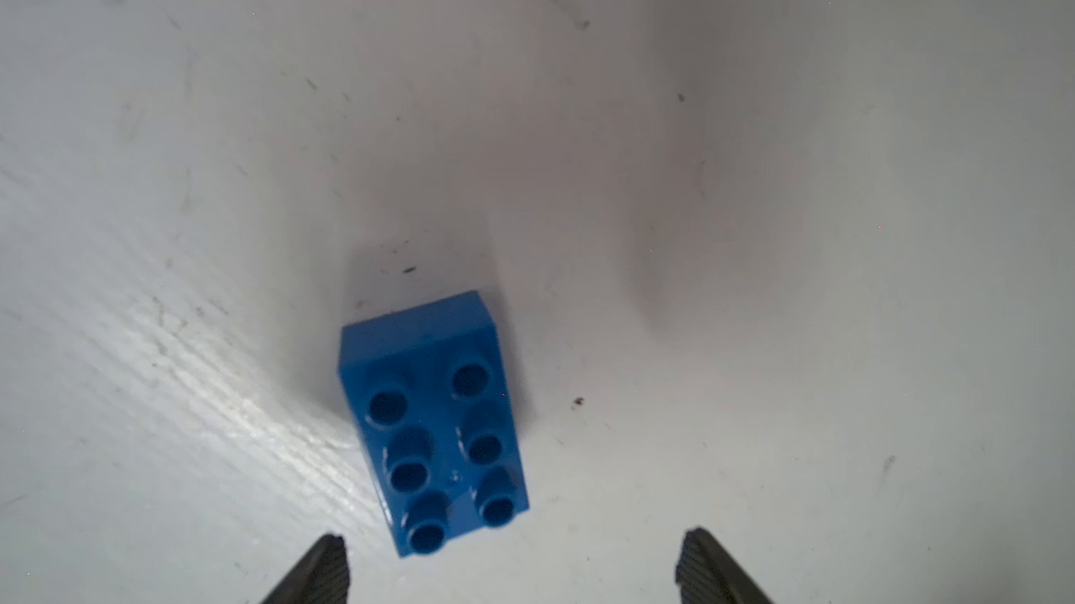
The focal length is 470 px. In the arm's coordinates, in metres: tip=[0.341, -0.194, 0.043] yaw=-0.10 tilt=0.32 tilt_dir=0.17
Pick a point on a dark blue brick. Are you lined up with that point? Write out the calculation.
Dark blue brick: pixel (431, 427)
Going straight down, the gripper lands at: (493, 506)
Offset right in the image ≈ -0.011 m
Offset up in the image ≈ 0.020 m
Image right, in the arm's axes = (cos(yaw), sin(yaw)) = (cos(-0.10), sin(-0.10)) = (0.995, -0.100)
Image up, in the arm's axes = (-sin(yaw), cos(yaw)) = (0.100, 0.995)
Move = offset right × image right + offset up × image up = -0.011 × (0.995, -0.100) + 0.020 × (0.100, 0.995) = (-0.009, 0.021) m
Goal = tip + move = (0.341, -0.194) + (-0.009, 0.021) = (0.332, -0.173) m
Distance to move = √((-0.009)² + 0.021²) = 0.023 m
Lined up (within 0.02 m)? 0.023 ≥ 0.02, so no
